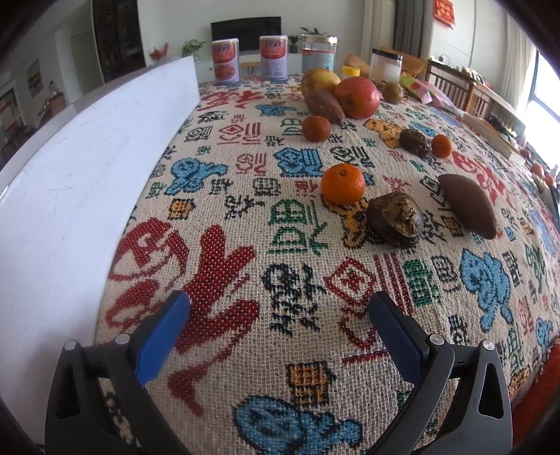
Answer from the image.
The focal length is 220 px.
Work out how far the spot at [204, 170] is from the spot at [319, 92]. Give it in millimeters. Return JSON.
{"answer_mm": 190}
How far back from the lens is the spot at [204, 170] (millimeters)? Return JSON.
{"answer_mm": 188}
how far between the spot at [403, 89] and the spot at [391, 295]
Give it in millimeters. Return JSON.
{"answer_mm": 644}
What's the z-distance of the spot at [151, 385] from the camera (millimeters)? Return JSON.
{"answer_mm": 79}
